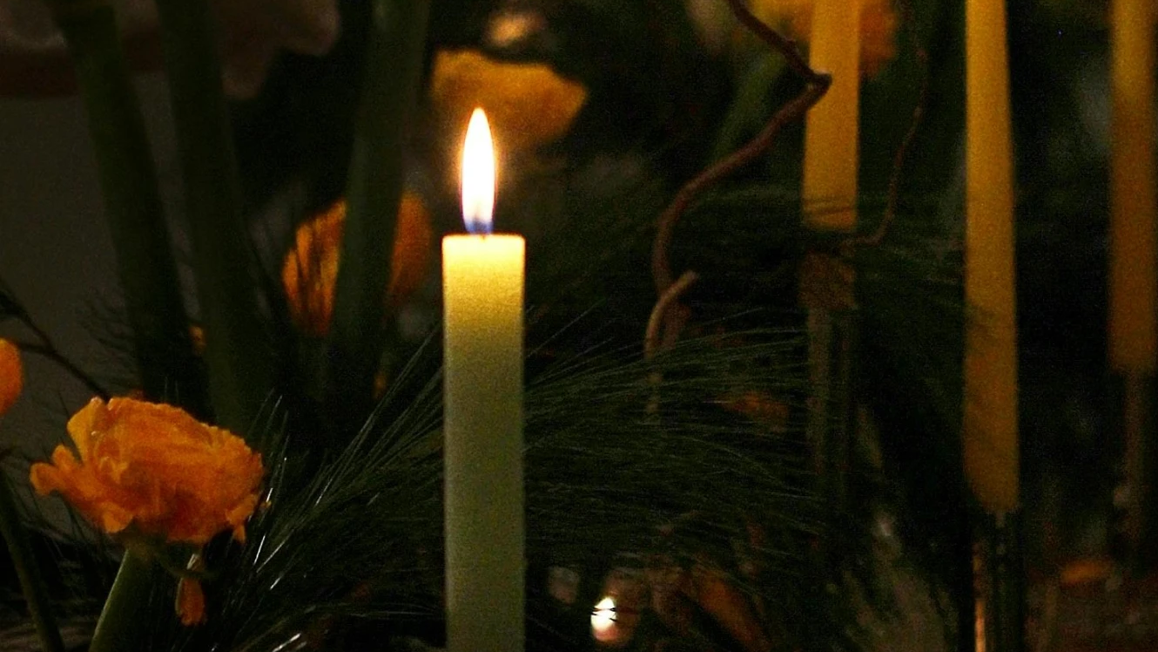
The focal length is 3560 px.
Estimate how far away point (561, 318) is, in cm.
134.0
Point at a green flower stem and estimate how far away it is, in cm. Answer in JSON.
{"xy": [401, 6], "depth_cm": 141.7}
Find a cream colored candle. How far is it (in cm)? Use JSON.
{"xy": [483, 625], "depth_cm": 100.7}
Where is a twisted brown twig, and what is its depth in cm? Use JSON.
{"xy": [723, 166], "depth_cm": 119.2}
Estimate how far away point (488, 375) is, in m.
1.01
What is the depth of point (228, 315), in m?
1.33
